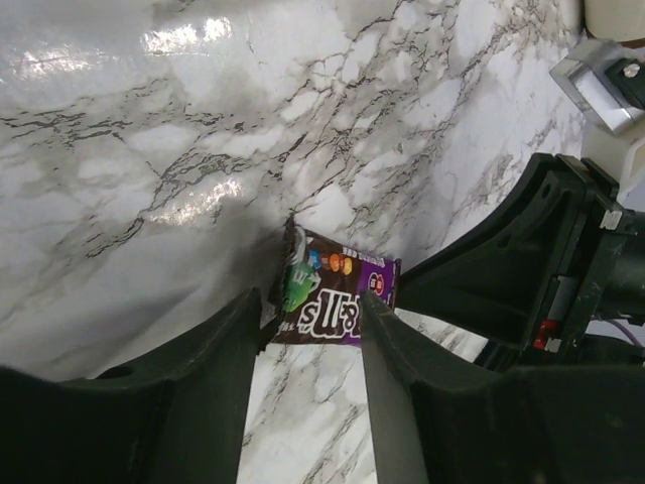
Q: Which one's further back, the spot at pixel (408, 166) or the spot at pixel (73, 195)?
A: spot at pixel (408, 166)
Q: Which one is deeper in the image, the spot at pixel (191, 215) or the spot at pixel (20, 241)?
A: spot at pixel (191, 215)
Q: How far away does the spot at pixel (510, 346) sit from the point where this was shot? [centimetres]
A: 22.6
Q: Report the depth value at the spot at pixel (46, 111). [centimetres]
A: 11.0
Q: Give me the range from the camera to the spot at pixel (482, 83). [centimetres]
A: 30.7
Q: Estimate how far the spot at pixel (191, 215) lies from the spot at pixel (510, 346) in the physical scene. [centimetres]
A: 18.8
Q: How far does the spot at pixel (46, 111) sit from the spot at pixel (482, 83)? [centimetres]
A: 29.6
